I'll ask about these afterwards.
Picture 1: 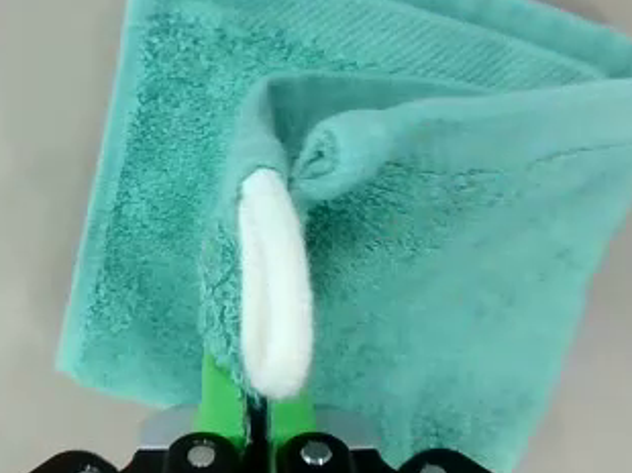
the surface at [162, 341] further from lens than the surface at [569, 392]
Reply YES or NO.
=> NO
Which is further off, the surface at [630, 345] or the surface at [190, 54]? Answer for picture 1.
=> surface at [630, 345]
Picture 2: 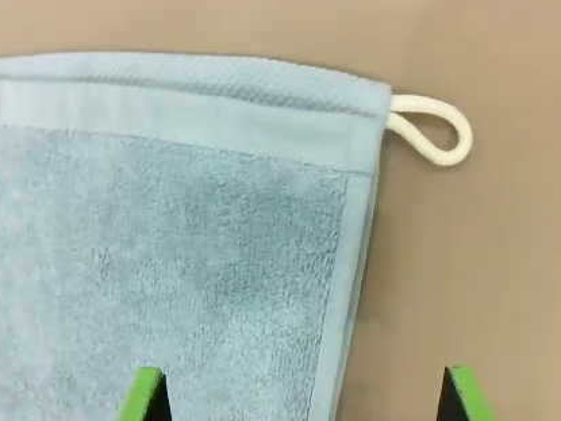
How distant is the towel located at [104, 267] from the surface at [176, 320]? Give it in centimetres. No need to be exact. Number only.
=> 4
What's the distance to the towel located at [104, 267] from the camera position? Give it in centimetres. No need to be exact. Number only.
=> 19
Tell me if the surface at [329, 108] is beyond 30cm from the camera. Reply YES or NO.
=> NO
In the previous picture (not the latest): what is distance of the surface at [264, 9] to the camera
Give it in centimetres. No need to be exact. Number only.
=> 21
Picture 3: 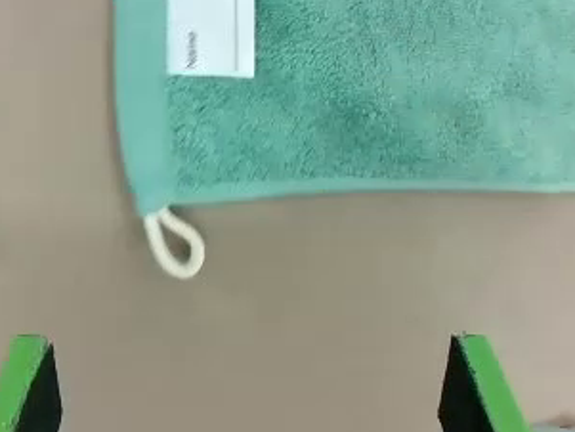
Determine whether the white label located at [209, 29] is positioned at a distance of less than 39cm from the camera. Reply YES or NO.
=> YES
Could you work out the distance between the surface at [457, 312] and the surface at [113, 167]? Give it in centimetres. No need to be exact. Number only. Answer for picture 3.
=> 18
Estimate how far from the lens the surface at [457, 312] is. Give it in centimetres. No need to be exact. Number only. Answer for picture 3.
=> 33
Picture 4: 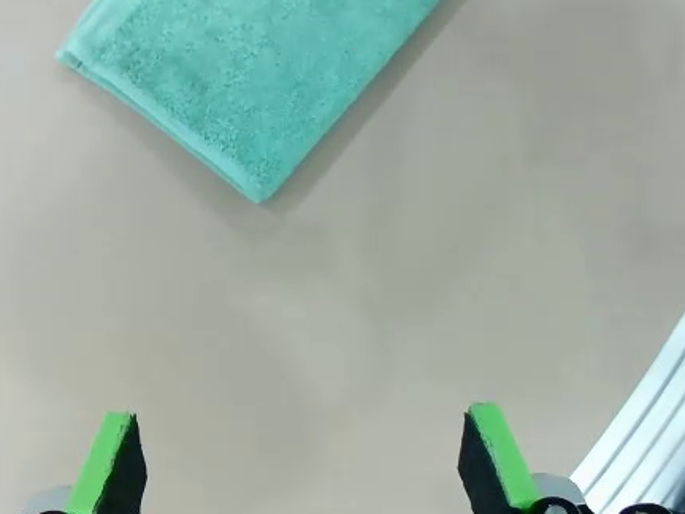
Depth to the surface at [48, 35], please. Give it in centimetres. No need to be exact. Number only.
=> 32
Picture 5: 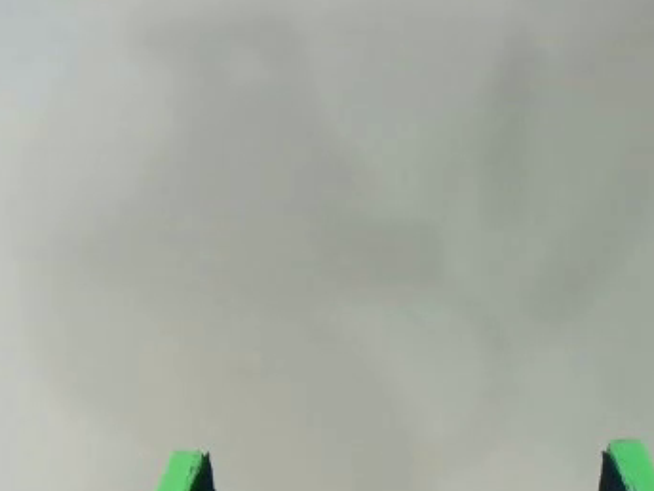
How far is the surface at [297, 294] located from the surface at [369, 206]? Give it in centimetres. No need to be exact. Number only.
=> 5
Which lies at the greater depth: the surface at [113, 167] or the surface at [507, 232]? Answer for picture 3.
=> surface at [507, 232]
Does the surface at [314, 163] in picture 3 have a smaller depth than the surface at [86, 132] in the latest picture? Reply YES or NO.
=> YES
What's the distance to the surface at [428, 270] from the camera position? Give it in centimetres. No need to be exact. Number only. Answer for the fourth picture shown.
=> 33
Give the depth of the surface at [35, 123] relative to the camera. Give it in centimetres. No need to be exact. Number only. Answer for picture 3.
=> 23
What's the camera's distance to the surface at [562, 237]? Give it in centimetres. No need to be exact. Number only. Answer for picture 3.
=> 33
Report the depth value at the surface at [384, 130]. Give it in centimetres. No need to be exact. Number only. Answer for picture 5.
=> 33
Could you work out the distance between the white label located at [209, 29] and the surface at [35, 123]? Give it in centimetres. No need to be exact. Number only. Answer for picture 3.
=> 7
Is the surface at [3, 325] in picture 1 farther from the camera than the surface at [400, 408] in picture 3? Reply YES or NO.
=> NO
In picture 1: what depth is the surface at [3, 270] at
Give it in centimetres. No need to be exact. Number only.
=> 27
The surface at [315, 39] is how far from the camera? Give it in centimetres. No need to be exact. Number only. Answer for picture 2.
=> 16
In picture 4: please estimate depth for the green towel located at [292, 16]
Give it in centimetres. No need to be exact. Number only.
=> 32
